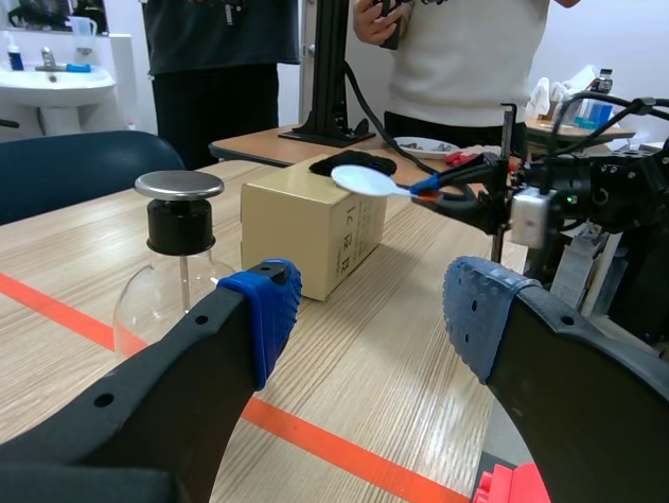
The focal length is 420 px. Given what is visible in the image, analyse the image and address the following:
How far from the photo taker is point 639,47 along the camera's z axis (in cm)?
189.0

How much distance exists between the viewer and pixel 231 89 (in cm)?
138.1

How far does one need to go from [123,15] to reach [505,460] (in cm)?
287.6

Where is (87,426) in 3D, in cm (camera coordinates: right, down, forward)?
(-3.8, 2.7, 6.3)

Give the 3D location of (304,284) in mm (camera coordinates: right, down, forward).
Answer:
(-29, 33, 414)

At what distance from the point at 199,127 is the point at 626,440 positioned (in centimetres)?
148.4

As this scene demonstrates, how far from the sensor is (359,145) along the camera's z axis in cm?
111.8

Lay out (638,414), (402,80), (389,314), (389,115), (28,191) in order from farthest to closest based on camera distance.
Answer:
1. (389,115)
2. (402,80)
3. (28,191)
4. (389,314)
5. (638,414)

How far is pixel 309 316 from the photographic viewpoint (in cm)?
39.8

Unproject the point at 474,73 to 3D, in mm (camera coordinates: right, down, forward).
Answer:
(343, -436, 1021)

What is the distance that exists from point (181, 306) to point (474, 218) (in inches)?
10.87

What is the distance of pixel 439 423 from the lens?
0.957 ft

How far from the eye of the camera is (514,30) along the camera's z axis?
96.4cm

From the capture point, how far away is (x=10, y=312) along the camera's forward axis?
36.9cm

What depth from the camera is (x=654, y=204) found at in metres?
0.361

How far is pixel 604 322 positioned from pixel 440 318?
1.642 m

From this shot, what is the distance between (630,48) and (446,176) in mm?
2151

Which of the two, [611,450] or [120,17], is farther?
[120,17]

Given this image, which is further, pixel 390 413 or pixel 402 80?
pixel 402 80

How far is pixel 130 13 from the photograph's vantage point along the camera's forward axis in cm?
235.1

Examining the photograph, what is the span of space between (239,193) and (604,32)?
6.891ft

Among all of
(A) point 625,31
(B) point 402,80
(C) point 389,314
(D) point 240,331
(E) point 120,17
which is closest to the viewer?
(D) point 240,331

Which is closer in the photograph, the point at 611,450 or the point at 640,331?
the point at 611,450
